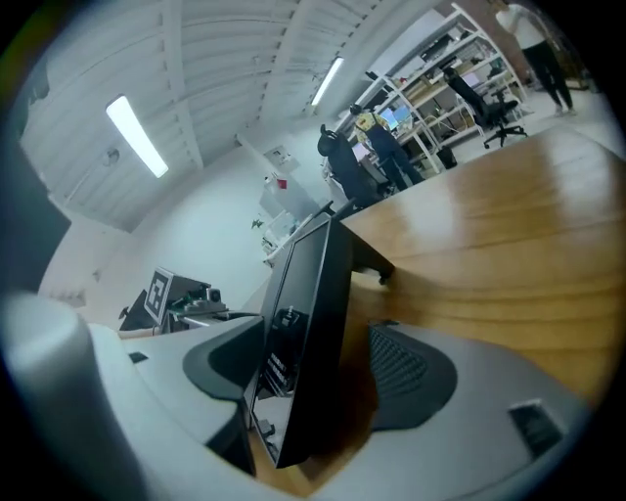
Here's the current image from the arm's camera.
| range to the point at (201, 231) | 206 cm |
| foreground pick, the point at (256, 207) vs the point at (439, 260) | the point at (439, 260) |
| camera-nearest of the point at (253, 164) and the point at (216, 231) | the point at (216, 231) |
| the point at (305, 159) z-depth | 279 cm |
